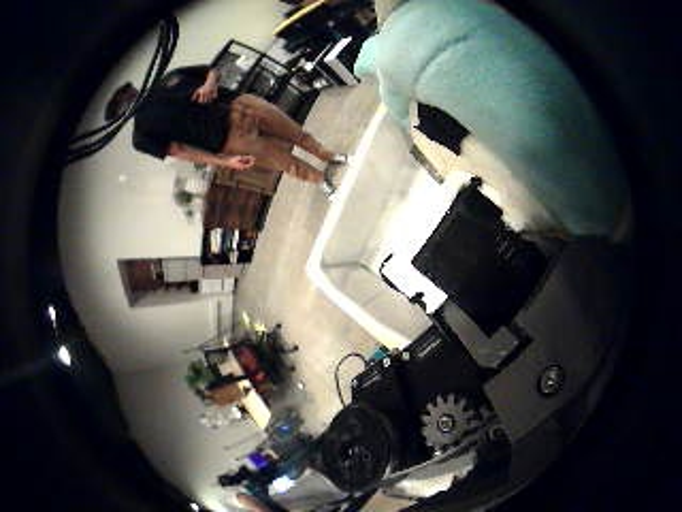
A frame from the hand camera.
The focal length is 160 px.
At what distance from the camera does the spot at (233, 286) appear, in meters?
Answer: 2.73
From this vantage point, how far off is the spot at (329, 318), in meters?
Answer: 1.46
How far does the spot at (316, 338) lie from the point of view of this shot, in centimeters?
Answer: 156
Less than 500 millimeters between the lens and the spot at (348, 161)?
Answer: No
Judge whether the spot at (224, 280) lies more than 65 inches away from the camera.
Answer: Yes
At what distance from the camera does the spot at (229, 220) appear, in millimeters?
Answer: 1739
